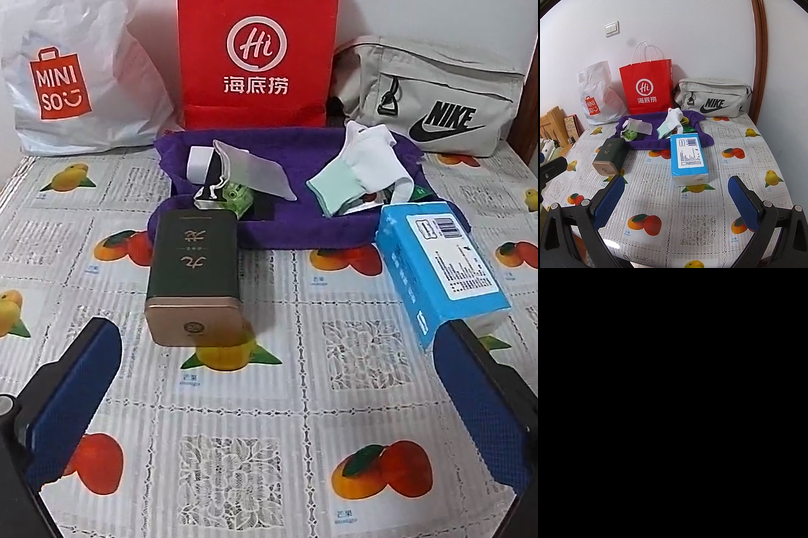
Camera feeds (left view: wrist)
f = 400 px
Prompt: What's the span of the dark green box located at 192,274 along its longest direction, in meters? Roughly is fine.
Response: 0.14 m or so.

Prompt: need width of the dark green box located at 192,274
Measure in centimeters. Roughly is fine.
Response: It's about 8 cm across.

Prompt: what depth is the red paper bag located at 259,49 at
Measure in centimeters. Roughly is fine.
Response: About 53 cm.

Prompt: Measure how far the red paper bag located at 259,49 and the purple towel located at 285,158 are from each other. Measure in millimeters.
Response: About 166 mm, straight-line.

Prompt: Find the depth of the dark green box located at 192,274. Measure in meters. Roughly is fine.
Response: About 0.33 m.

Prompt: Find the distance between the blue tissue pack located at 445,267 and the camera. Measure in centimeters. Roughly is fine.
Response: Maybe 36 cm.

